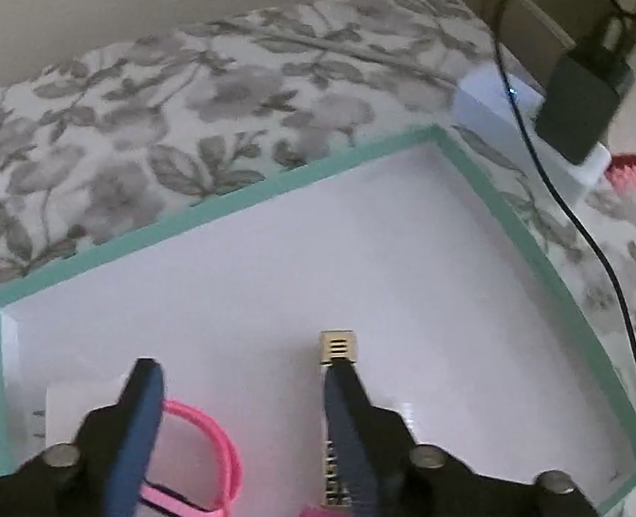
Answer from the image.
viewer distance to the spot at pixel <247, 418>:
21 cm.
the spot at pixel <292, 365> minus the spot at pixel <219, 511> depth:
5 cm.
the spot at pixel <620, 290> depth value:
22 cm.
